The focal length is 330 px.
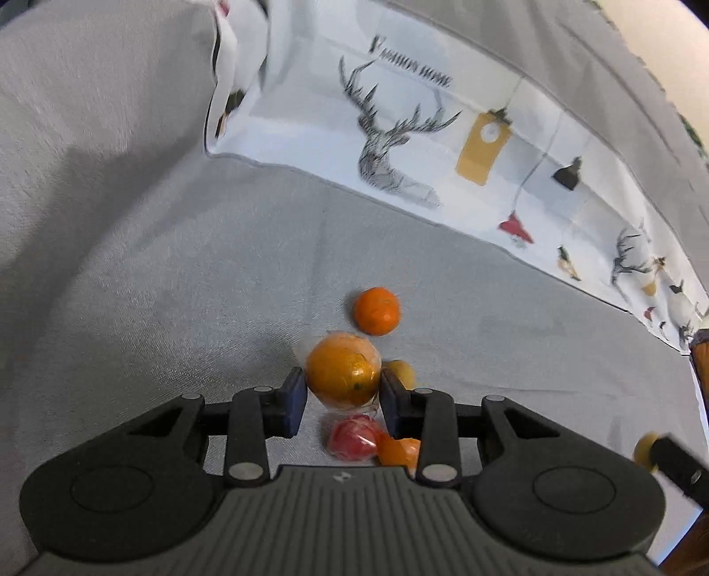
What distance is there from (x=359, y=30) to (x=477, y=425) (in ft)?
1.478

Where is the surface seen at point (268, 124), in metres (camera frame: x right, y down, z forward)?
(-0.101, -0.222, 0.380)

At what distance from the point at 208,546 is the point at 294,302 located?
0.220m

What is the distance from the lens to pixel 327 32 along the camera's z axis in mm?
318

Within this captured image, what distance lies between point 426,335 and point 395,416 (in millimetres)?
200

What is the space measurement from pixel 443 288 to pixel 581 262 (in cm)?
41.4

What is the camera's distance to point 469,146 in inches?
17.42

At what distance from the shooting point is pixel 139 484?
4.9 centimetres

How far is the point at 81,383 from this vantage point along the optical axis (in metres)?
0.153

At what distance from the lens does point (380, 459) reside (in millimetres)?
198

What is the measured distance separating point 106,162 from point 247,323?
0.477 ft

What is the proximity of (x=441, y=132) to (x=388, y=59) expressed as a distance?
134 millimetres

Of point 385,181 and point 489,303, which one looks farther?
point 385,181

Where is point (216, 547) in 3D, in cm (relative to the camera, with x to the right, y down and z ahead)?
(-2.1, 4.1, 3.9)

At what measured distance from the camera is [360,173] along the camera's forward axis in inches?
15.81

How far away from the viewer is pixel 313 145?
39.3 centimetres

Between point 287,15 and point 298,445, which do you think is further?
point 287,15

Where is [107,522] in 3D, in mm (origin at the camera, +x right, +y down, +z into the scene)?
(-43, 41, 37)

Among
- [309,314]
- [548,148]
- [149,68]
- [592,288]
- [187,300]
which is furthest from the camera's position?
[592,288]

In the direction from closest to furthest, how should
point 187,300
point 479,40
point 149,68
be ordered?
point 149,68, point 187,300, point 479,40

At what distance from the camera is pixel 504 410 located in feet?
0.270

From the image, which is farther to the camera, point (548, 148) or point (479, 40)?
point (548, 148)

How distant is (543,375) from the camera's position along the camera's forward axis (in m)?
0.324
